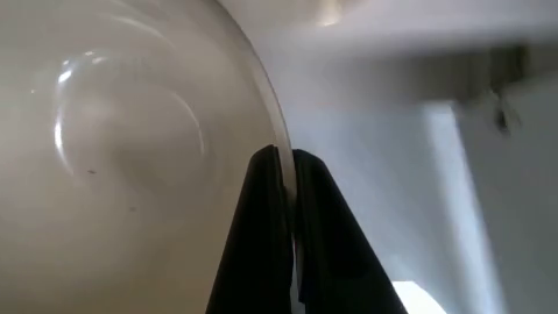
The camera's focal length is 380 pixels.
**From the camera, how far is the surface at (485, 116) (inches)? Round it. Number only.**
17

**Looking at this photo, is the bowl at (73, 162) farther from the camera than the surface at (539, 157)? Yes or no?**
No

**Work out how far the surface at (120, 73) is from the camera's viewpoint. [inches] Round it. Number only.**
6

